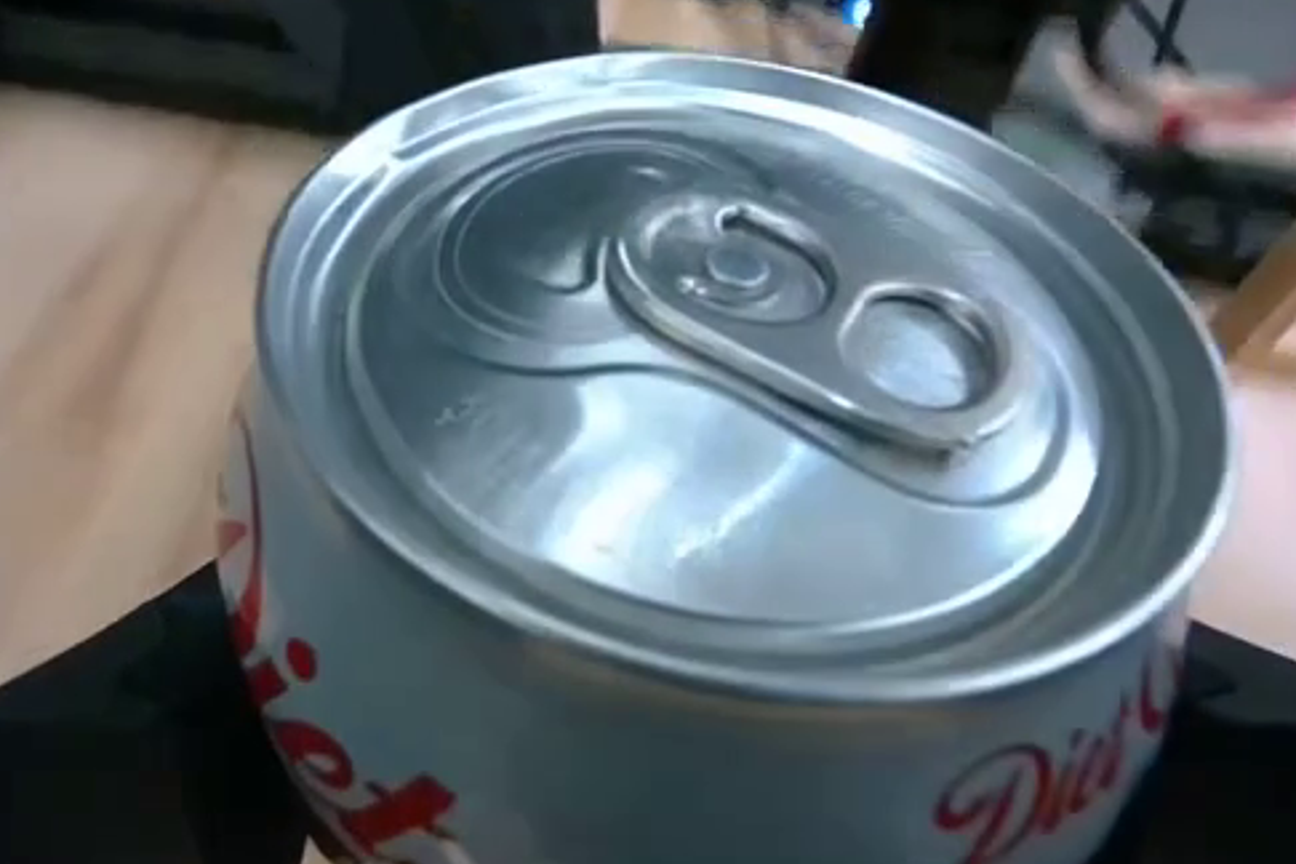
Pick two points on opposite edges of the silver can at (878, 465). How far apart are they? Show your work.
Physical size ≈ 7.4 cm
Edges: (230, 465), (1228, 465)
Size in the image = 1228 - 230 = 998 px
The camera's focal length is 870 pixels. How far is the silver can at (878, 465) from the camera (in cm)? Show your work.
Distance = focal length · physical size / size in the image = 870 · 7.4 / 998 = 6.5 cm
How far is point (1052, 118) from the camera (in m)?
0.338
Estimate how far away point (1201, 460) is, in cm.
6.3
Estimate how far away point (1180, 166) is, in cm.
33.7
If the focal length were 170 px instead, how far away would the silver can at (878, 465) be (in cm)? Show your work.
Distance = focal length · physical size / size in the image = 170 · 7.4 / 998 = 1.3 cm
